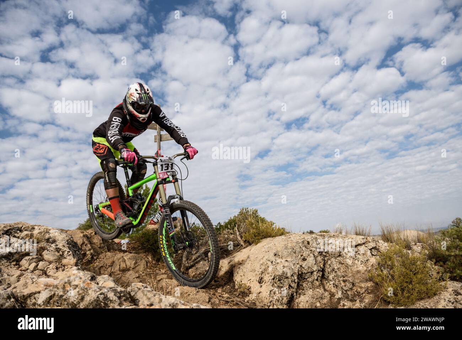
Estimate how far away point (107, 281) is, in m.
3.809
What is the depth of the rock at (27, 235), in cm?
597.3
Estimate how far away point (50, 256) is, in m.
5.418
